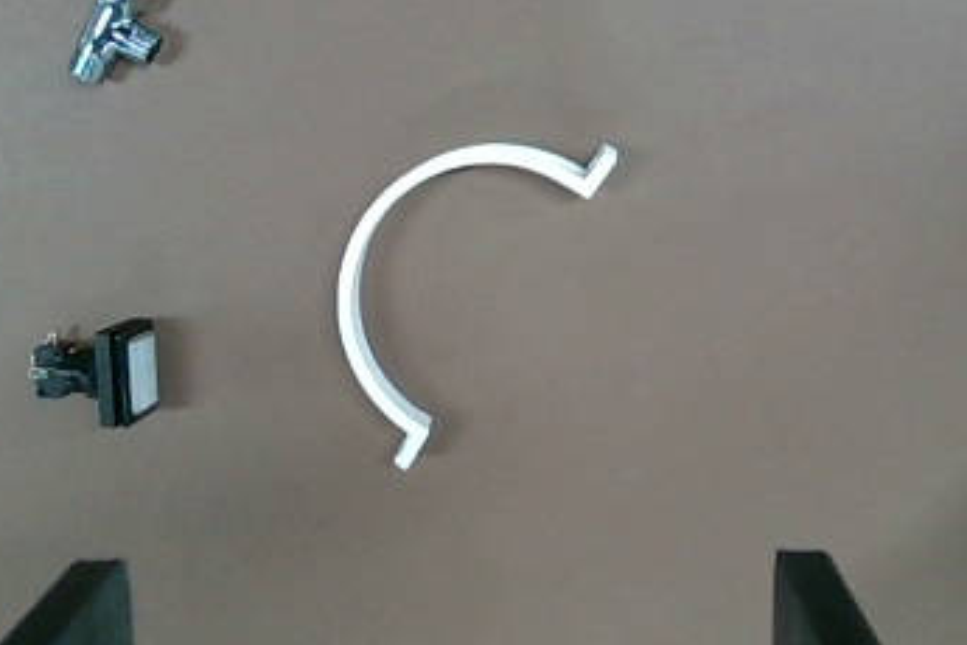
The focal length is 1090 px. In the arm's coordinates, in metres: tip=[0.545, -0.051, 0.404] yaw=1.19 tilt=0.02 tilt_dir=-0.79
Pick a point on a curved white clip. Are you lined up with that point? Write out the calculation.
Curved white clip: at (578, 180)
Where the gripper would land: (515, 200)
Offset right in the image ≈ 0.032 m
Offset up in the image ≈ 0.012 m
Image right, in the arm's axes = (cos(yaw), sin(yaw)) = (cos(1.19), sin(1.19)) = (0.372, 0.928)
Image up, in the arm's axes = (-sin(yaw), cos(yaw)) = (-0.928, 0.372)
Move = offset right * image right + offset up * image up = 0.032 * (0.372, 0.928) + 0.012 * (-0.928, 0.372) = (0.001, 0.034) m
Target = tip + move = (0.545, -0.051) + (0.001, 0.034) = (0.546, -0.017) m
Length of the move = sqrt(0.001^2 + 0.034^2) = 0.034 m
Lined up (within 0.02 m)? 0.034 >= 0.02, so no
